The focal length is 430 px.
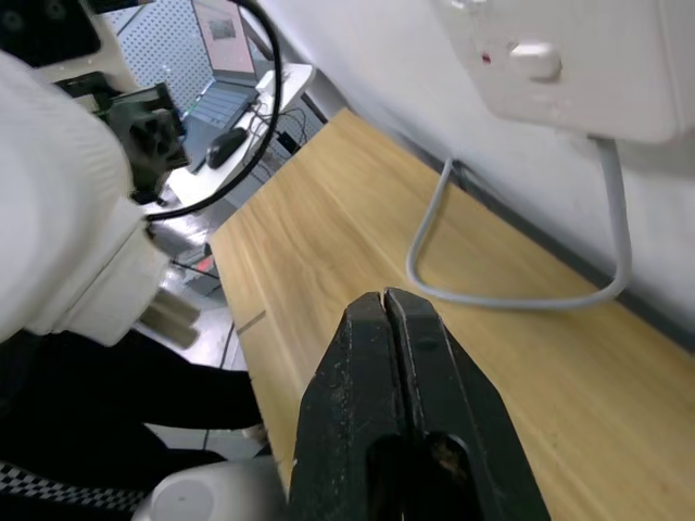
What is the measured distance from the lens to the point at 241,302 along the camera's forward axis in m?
0.502

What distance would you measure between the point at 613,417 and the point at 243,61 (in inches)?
38.50

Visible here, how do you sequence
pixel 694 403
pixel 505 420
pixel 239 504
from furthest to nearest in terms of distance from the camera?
pixel 239 504
pixel 694 403
pixel 505 420

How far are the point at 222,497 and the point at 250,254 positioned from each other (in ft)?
0.903

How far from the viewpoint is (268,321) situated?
1.475ft

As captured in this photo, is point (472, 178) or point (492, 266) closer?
point (492, 266)

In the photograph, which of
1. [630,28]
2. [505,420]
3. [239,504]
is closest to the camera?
[505,420]

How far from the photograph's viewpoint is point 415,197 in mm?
410

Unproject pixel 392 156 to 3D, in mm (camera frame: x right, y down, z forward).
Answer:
(49, -112, 470)

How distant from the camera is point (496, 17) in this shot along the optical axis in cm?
14.3

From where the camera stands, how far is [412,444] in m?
0.060

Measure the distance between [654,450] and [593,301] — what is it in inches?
3.21

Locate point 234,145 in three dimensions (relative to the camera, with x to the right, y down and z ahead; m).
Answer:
(-0.239, -0.235, 0.887)

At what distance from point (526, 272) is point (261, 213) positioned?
38.5 centimetres

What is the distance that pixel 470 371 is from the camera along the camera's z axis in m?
0.069

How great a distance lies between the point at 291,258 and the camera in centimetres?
48.2

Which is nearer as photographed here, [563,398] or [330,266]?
[563,398]

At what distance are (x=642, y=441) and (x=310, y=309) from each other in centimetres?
28.0

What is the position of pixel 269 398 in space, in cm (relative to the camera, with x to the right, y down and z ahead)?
(-7.1, 12.8, 38.5)

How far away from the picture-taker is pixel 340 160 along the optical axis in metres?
0.535

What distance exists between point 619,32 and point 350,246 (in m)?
0.334

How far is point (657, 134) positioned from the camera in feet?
0.390

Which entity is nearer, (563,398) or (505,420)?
(505,420)
